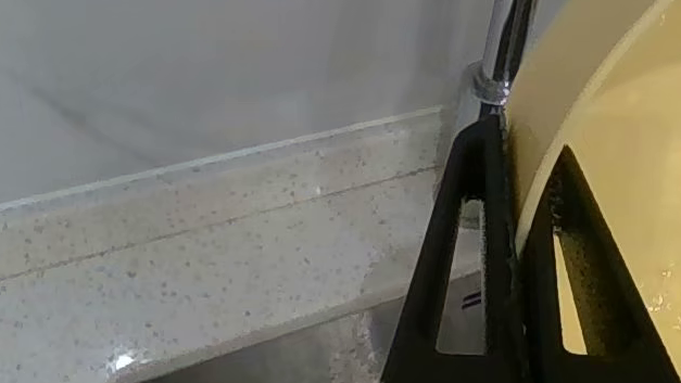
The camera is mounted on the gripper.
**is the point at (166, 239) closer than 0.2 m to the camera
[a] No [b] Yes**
[a] No

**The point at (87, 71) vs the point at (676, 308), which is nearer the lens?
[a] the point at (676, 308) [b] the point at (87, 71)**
[a] the point at (676, 308)

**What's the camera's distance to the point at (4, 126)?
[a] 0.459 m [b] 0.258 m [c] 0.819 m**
[a] 0.459 m

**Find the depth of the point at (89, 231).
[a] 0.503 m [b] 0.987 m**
[a] 0.503 m

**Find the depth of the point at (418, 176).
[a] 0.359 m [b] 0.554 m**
[b] 0.554 m

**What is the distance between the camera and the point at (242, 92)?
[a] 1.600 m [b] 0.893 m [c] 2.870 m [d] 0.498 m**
[d] 0.498 m

